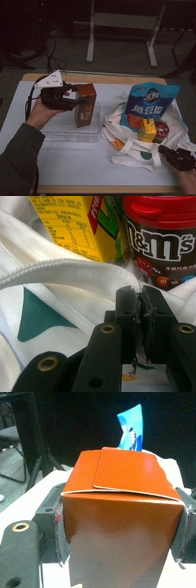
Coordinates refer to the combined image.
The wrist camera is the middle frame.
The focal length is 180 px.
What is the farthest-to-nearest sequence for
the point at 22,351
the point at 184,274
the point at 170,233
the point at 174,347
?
1. the point at 22,351
2. the point at 184,274
3. the point at 170,233
4. the point at 174,347

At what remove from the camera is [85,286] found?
94 millimetres

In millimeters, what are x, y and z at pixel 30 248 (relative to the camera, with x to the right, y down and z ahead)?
(-48, -33, 135)

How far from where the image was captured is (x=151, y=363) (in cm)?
7.7

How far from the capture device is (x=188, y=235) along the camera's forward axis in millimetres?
89

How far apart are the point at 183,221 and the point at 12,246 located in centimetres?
11.6

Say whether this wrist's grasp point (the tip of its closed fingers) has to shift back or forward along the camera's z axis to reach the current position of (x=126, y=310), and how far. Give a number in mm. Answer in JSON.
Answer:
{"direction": "back", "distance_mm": 33}

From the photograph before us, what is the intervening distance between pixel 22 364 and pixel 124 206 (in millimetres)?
124

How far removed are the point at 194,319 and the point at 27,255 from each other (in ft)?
0.380

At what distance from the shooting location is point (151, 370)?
8.3 cm

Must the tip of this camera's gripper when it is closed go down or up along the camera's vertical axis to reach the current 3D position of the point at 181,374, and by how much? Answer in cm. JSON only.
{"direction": "down", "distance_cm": 2.4}

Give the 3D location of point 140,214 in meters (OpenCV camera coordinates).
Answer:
(0.022, -0.041, 0.088)

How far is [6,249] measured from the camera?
0.118m

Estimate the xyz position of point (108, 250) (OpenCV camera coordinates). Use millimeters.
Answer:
(8, -31, 126)

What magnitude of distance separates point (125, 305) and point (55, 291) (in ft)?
0.128

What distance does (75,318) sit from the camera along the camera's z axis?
99mm

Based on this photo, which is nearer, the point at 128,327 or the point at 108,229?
the point at 128,327

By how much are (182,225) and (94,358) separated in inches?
2.97

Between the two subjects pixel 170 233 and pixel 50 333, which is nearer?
pixel 170 233

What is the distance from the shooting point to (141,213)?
8.8cm

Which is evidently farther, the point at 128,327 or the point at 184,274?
the point at 184,274

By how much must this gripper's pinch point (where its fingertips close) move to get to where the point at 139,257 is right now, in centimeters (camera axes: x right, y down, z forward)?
(0.6, -3.1, 0.7)

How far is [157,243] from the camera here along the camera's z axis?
0.321 feet

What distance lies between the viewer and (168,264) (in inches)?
4.22

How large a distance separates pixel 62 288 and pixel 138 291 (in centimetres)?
4.1

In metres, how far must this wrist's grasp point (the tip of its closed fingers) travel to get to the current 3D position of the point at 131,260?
0.057

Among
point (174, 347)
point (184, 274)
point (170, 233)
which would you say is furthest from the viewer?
point (184, 274)
